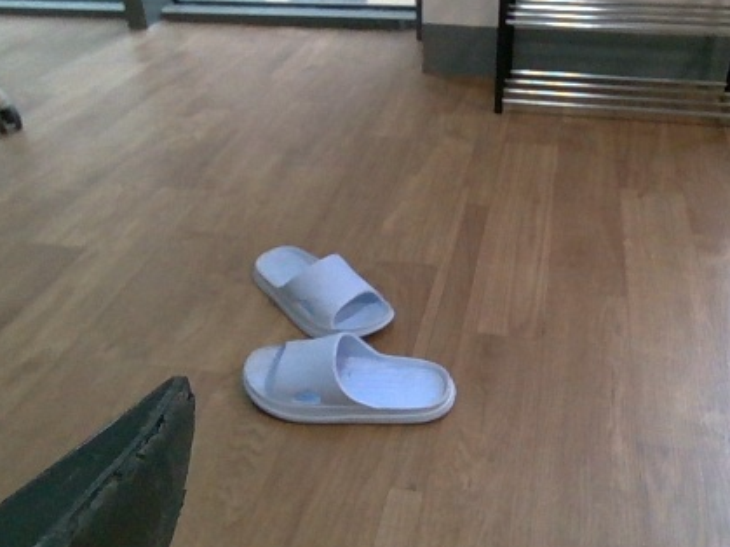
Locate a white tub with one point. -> I don't see any white tub in this image.
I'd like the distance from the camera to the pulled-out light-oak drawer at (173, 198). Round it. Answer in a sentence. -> I'd need a view that shows the pulled-out light-oak drawer, and this one doesn't.
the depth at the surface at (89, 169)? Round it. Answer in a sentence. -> I'd estimate 133 cm.
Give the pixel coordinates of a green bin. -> I'd need a view that shows the green bin, and this one doesn't.
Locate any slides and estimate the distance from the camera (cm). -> (323, 290), 89 cm
